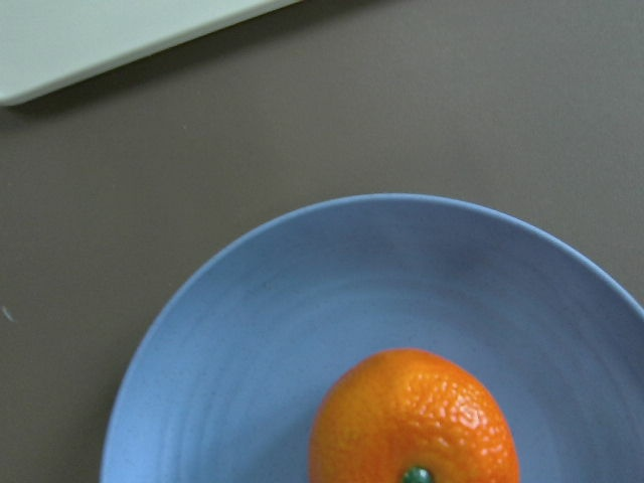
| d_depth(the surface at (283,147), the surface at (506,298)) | 4.2 cm |
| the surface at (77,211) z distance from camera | 25.4 cm |
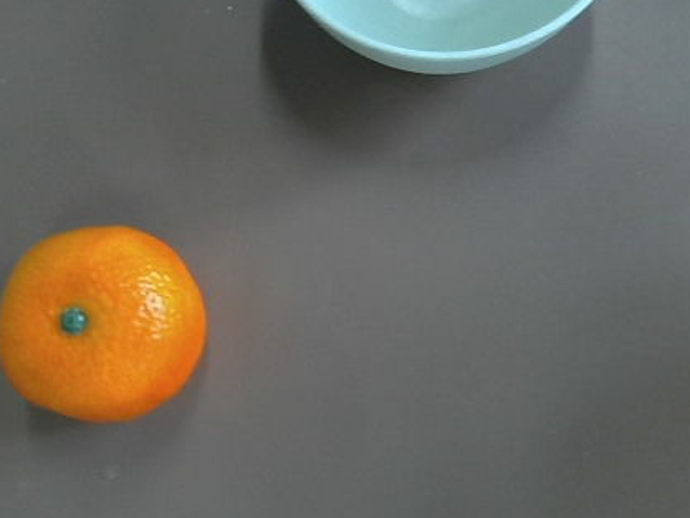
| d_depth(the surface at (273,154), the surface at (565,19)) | 6.2 cm |
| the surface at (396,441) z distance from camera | 29.4 cm |
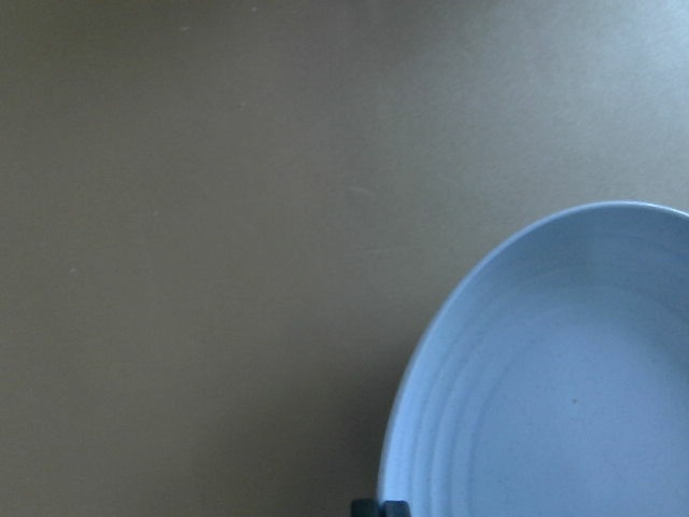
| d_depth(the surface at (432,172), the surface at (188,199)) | 3.4 cm |
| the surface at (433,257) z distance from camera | 22.5 cm |
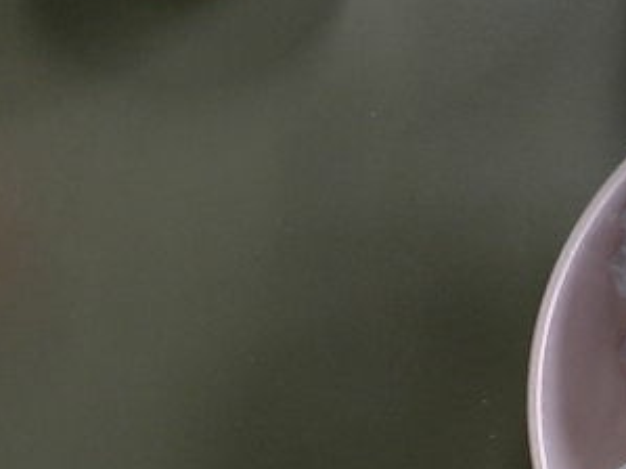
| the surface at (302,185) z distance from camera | 38.1 cm |
